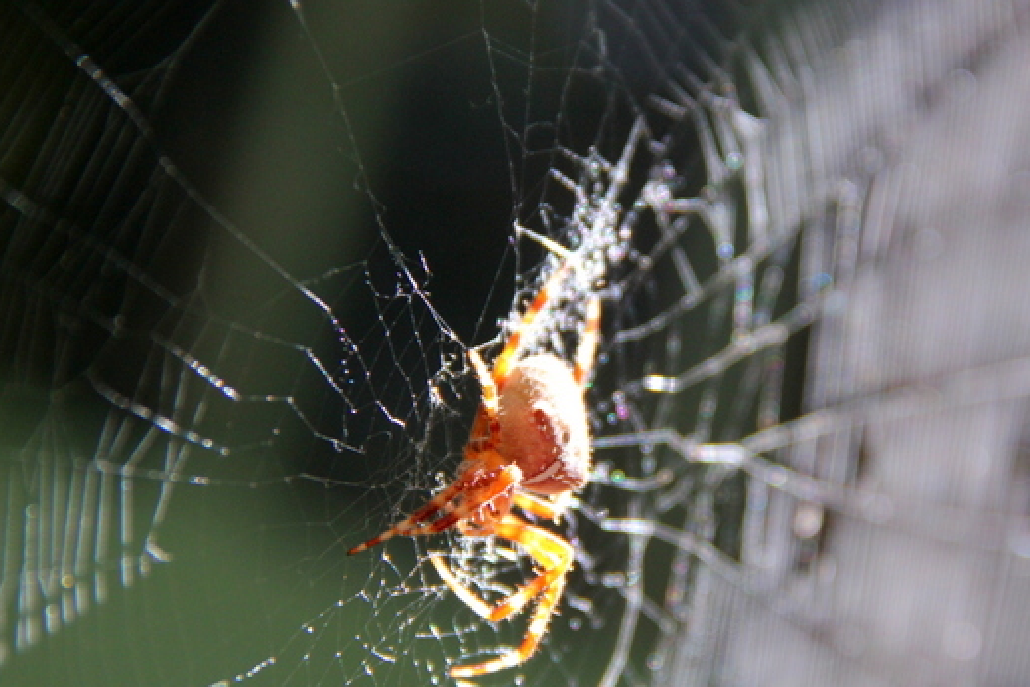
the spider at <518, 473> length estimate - 2.9 cm
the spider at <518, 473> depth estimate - 8.1 cm
